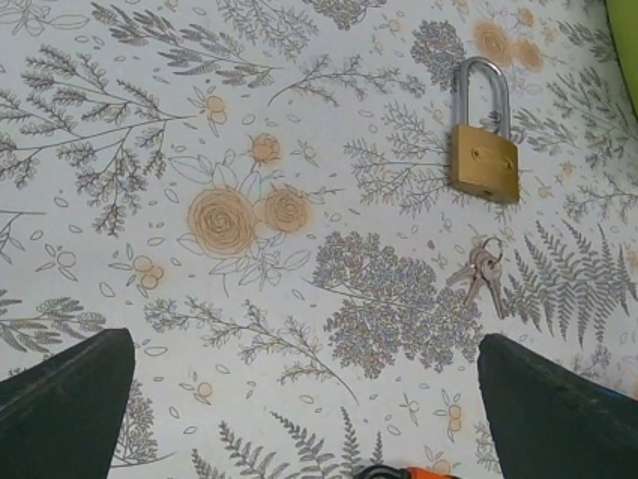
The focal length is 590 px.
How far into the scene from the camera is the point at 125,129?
1.046 ft

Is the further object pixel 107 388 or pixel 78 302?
pixel 78 302

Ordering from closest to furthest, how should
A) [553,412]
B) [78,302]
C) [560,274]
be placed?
[553,412], [78,302], [560,274]

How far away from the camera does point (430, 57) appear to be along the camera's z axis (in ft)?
1.462

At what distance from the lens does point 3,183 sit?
0.282 m

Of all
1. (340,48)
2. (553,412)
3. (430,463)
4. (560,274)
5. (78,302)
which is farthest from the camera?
(560,274)

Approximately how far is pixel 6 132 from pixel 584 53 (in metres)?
0.483

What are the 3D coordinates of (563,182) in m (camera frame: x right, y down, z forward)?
(0.197, -0.046, 0.478)

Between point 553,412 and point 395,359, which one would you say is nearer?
point 553,412

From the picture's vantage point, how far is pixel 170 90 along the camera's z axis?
1.108 ft

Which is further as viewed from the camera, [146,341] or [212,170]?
[212,170]

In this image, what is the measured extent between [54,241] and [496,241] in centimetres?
29.2

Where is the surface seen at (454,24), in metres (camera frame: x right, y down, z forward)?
(0.105, -0.166, 0.468)

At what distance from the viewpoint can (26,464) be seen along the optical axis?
9.2 centimetres

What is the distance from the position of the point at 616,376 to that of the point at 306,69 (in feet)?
1.060

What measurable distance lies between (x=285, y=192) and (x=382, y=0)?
0.594 feet

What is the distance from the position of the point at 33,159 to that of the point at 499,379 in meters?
0.253

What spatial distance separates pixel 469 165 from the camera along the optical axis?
413 millimetres

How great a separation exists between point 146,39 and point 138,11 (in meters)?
0.018

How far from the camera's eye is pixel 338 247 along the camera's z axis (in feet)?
1.184

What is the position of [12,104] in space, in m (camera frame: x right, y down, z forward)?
(-0.153, -0.068, 0.295)

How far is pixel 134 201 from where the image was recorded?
1.015 ft

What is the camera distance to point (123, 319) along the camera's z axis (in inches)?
11.41
